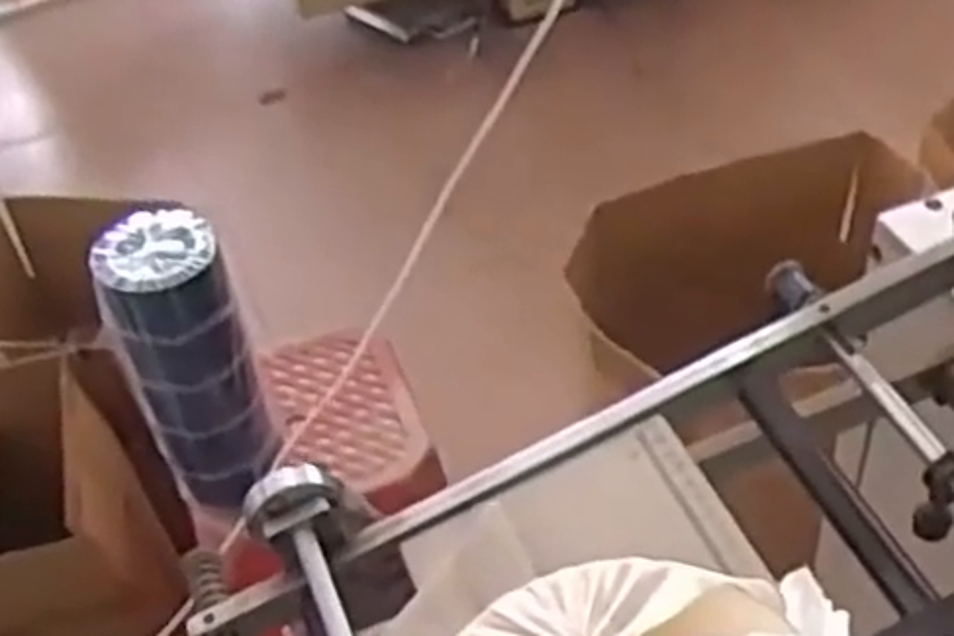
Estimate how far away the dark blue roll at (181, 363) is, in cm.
120.3
